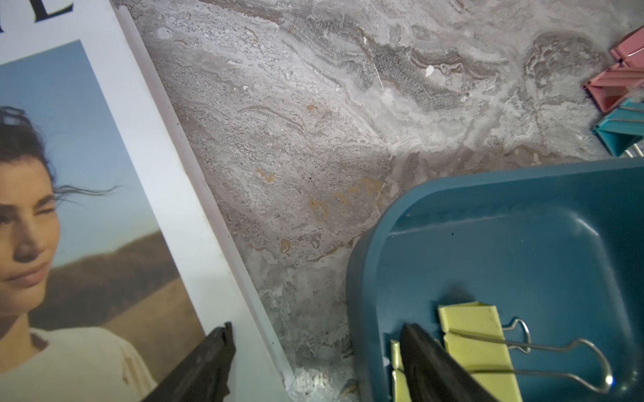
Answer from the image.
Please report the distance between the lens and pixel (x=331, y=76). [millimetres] approx. 178 millimetres
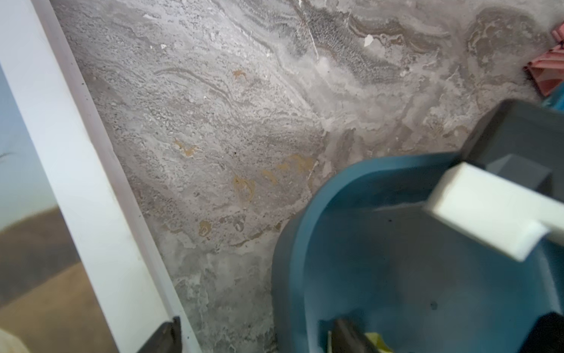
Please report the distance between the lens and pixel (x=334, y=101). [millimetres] approx. 187 millimetres
